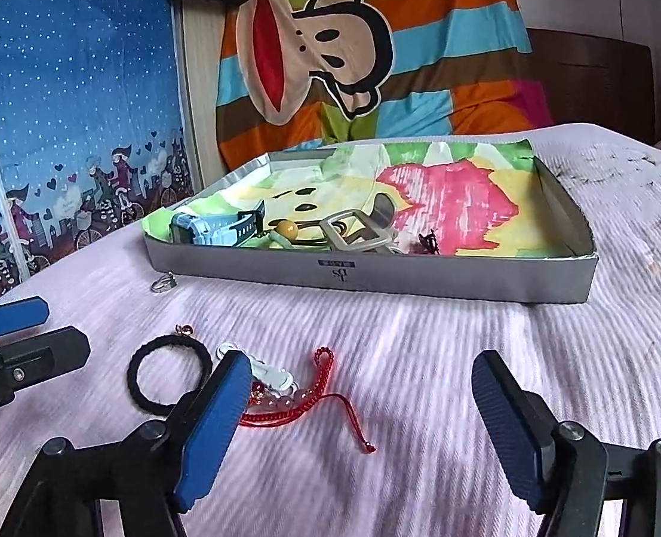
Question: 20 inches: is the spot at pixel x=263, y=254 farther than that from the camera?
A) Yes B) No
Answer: B)

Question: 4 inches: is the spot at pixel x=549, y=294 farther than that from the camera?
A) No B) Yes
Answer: B)

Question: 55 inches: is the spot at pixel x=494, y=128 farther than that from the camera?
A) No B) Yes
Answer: A)

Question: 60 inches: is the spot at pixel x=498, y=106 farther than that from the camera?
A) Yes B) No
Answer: B)

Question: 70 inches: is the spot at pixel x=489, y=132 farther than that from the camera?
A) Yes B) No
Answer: B)

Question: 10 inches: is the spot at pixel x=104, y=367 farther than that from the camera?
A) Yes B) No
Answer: B)

